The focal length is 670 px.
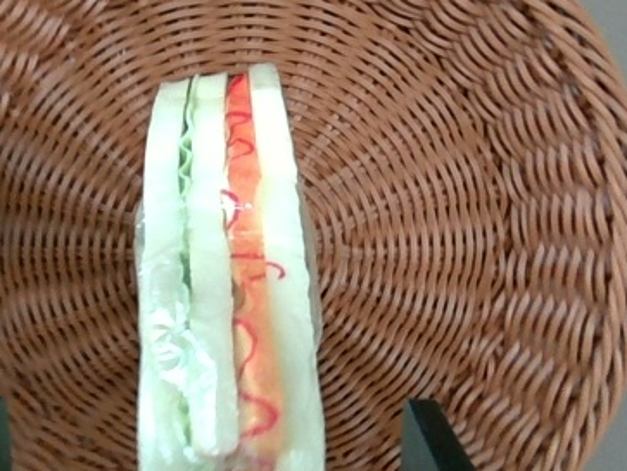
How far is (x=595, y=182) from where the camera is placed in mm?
253

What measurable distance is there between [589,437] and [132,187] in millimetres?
201

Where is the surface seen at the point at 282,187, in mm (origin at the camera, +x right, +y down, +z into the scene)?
(-10, -15, 204)

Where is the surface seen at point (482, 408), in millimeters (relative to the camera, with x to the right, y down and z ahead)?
(69, 71, 288)

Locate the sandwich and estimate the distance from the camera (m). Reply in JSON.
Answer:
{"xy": [227, 316], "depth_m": 0.186}

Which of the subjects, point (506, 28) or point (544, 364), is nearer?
point (506, 28)

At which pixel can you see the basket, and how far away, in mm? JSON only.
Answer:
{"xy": [463, 118], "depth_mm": 281}

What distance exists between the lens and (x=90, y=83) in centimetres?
26.2

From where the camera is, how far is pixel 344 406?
0.973 feet

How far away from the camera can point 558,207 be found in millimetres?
269

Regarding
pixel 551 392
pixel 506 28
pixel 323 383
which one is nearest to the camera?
pixel 506 28

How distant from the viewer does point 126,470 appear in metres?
0.286

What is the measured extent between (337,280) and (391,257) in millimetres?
24

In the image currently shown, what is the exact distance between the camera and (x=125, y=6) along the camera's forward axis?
25.5cm

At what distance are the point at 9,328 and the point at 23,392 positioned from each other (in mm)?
28

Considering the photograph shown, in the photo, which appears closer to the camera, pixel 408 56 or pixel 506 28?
pixel 506 28

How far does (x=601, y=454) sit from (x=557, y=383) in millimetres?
87

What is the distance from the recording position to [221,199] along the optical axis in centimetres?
19.8

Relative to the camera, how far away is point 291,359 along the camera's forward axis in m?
0.187
